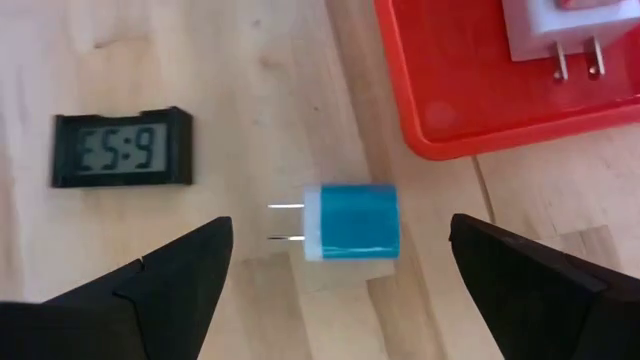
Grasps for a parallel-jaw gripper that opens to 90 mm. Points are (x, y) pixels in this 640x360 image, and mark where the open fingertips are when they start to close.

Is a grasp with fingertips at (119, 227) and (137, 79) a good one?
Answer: Yes

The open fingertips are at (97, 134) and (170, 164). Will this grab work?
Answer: No

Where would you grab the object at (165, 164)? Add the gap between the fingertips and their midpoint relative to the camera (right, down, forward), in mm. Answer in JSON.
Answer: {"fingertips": [[130, 211], [131, 95]], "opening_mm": 57, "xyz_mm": [-92, -12, 160]}

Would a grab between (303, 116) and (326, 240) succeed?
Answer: No

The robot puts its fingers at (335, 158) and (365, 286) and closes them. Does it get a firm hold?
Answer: Yes

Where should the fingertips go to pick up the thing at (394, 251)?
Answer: [[287, 222], [420, 218]]

